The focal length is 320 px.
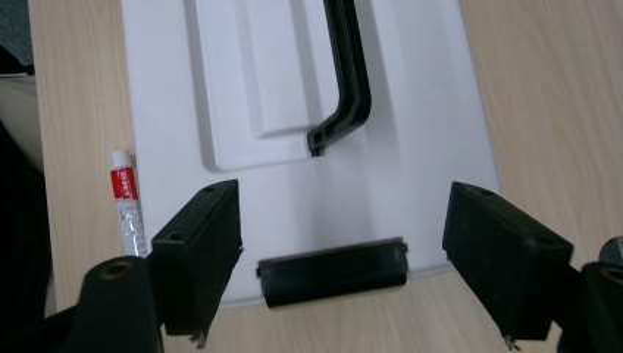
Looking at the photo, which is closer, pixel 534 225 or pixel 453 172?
pixel 534 225

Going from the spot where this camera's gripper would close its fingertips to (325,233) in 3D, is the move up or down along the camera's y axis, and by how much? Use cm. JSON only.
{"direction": "down", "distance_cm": 2.0}

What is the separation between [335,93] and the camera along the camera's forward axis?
0.158 meters

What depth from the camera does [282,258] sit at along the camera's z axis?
0.487 feet

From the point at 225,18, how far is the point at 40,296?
0.390 meters

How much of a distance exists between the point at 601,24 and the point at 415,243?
0.351m

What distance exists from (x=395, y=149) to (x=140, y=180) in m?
0.124

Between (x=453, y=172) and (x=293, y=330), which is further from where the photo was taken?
(x=293, y=330)

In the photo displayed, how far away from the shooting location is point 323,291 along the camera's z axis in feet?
0.485

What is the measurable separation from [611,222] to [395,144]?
0.942ft

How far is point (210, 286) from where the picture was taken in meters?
0.077

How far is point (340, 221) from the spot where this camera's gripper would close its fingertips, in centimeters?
4.1

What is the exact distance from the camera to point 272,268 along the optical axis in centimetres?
14.8

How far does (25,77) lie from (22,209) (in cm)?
17.2

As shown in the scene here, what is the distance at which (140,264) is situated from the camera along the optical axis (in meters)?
0.066

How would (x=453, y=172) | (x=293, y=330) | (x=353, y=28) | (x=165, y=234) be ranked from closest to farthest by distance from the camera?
(x=165, y=234)
(x=353, y=28)
(x=453, y=172)
(x=293, y=330)

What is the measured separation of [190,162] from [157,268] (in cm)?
9.4

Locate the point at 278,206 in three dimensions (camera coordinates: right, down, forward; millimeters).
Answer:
(-15, 14, 151)

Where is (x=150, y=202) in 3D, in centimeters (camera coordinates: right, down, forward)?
(-7.6, 1.2, 15.2)

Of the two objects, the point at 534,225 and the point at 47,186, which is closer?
the point at 534,225

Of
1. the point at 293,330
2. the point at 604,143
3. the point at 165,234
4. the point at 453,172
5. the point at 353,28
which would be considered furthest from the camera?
the point at 604,143

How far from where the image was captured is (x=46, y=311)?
36.0 cm

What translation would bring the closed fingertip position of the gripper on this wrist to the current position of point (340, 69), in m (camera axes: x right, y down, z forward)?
(0.002, -0.047, 0.008)

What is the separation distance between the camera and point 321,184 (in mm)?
152

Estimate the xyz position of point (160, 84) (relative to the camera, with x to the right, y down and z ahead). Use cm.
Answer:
(-7.5, -4.6, 15.8)

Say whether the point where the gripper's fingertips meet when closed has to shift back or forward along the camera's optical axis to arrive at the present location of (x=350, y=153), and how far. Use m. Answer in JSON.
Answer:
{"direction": "forward", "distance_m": 0.042}

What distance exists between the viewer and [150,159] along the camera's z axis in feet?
0.506
